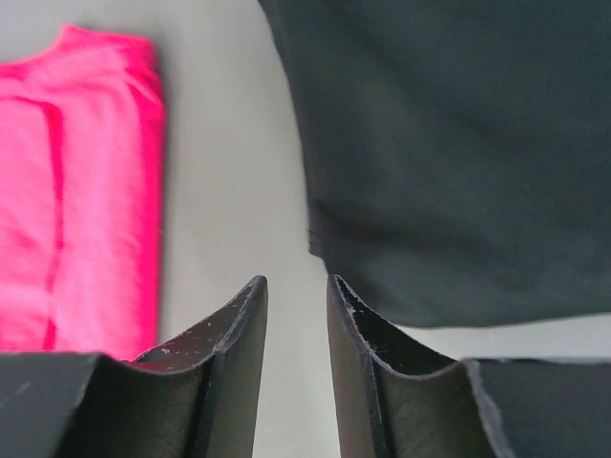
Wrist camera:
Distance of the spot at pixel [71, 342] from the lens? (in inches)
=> About 9.1 in.
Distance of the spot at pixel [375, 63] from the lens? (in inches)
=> About 6.2 in.
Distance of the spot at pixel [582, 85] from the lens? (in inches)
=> About 5.7 in.
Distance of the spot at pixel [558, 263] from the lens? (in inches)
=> About 6.3 in.
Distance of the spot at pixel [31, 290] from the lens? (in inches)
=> About 9.0 in.
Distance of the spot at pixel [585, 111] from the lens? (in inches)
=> About 5.7 in.
